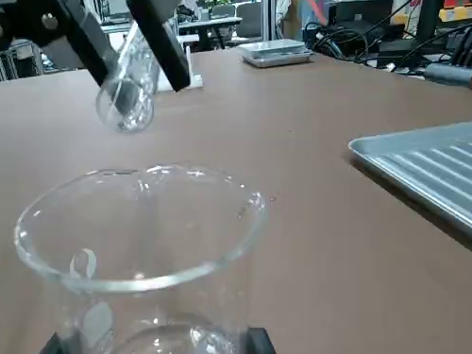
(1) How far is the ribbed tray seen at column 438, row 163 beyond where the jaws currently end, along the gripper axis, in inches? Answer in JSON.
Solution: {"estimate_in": 7.4}
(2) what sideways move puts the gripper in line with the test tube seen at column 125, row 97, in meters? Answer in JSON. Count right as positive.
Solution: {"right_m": -0.022}
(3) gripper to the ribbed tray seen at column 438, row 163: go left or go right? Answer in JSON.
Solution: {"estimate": "right"}
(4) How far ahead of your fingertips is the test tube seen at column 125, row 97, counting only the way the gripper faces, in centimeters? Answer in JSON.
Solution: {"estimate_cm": 4.1}
